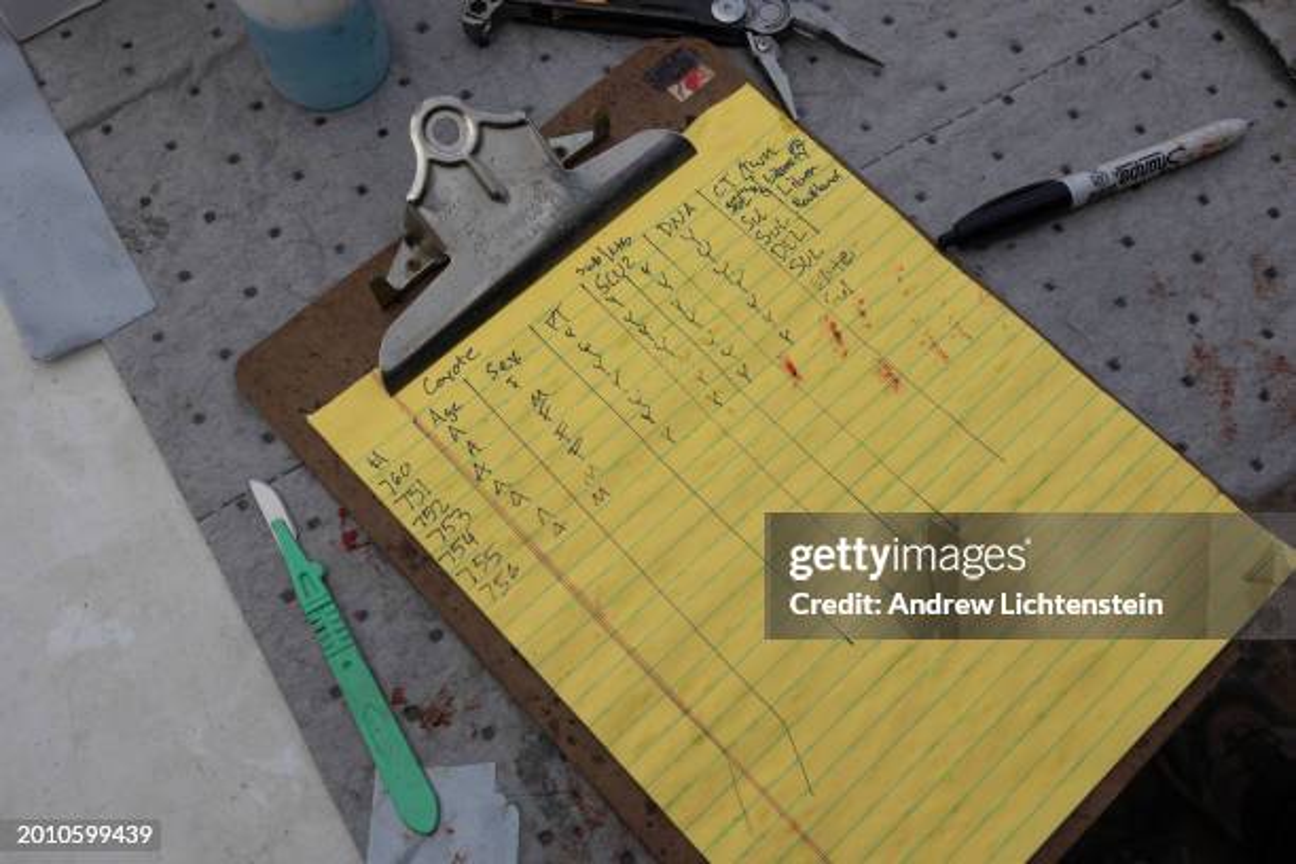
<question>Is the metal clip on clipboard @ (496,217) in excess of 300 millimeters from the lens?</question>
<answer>yes</answer>
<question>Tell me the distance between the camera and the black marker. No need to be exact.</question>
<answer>Along the camera's viewing axis, the black marker is 620 millimeters out.</answer>
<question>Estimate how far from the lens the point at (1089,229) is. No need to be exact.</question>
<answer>The point at (1089,229) has a depth from the camera of 625 millimeters.</answer>
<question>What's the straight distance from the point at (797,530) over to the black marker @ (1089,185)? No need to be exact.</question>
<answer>Going straight from the point at (797,530) to the black marker @ (1089,185) covers 192 millimeters.</answer>
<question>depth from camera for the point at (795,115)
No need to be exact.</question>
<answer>The scene depth at the point at (795,115) is 642 millimeters.</answer>
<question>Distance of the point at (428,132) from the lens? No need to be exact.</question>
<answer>Along the camera's viewing axis, the point at (428,132) is 596 millimeters out.</answer>
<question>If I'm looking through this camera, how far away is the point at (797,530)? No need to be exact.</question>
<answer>In this image, the depth of the point at (797,530) is roughly 565 millimeters.</answer>
